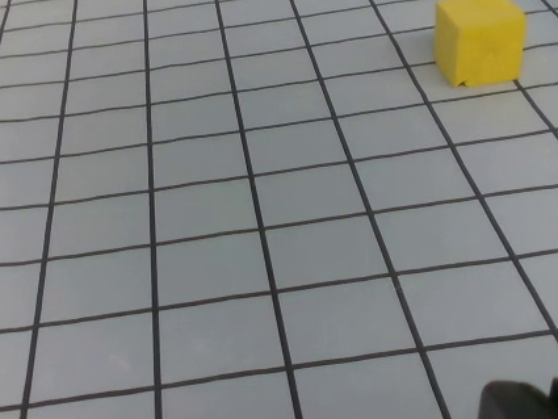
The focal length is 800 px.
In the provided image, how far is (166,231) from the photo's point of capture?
1.216ft

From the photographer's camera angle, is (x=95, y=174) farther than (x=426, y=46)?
No

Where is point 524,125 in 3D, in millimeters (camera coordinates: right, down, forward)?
(126, -43, 424)

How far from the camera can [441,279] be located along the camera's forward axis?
13.20 inches

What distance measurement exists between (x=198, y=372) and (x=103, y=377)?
0.04 meters

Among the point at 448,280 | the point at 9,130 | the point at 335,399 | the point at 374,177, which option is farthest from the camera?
the point at 9,130

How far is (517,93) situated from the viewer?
17.69 inches

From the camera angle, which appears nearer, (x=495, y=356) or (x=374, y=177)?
(x=495, y=356)

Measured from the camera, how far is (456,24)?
0.45 meters

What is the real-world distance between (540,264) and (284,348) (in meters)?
0.11

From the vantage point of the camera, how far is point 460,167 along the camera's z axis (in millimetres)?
398

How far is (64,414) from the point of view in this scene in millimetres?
288

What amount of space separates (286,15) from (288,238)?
237mm

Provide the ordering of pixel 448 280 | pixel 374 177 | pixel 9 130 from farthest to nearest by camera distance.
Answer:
pixel 9 130 → pixel 374 177 → pixel 448 280

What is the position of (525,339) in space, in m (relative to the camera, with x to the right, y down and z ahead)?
(0.092, 0.049, 0.306)

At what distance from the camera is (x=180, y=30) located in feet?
1.77

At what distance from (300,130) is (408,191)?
0.257ft

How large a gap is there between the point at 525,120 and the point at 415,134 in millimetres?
57

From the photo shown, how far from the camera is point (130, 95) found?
477 mm

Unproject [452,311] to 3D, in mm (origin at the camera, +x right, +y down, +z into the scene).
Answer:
(68, 41, 320)

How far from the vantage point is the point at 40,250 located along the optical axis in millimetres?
365

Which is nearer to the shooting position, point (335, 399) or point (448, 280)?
point (335, 399)

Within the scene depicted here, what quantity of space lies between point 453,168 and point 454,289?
0.09m
